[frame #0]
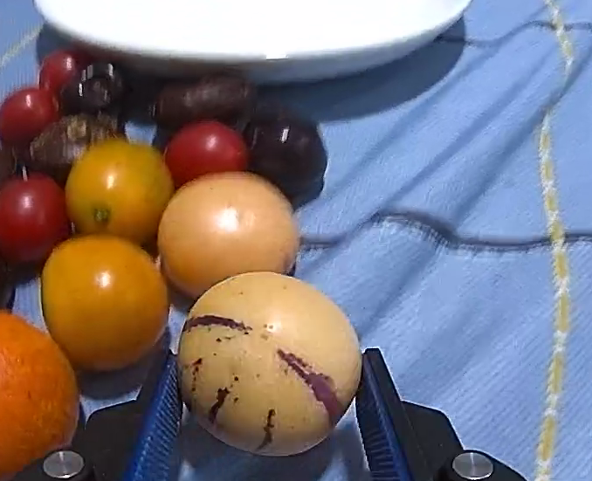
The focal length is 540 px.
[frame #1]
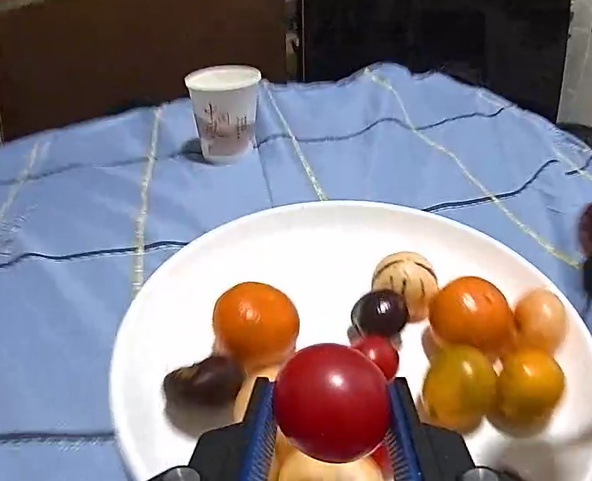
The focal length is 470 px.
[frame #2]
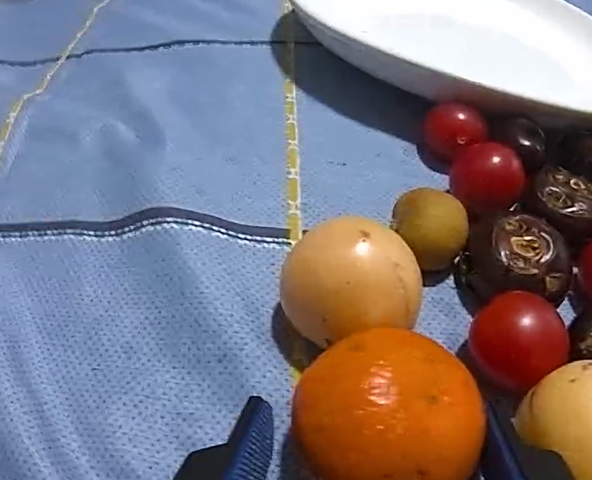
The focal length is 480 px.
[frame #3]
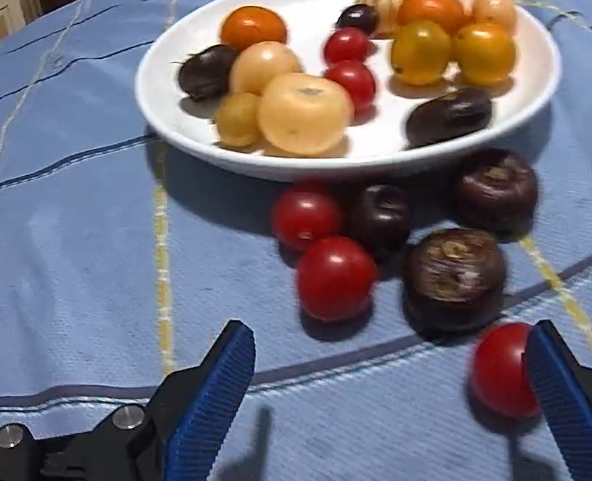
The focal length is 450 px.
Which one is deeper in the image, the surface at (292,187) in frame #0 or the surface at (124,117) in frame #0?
surface at (124,117) in frame #0
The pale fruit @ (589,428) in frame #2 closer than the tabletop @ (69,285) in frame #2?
yes
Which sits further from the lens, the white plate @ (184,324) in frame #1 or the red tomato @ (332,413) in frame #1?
white plate
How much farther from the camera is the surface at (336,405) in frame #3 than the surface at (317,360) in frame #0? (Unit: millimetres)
44
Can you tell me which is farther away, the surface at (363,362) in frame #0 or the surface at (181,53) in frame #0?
surface at (181,53) in frame #0
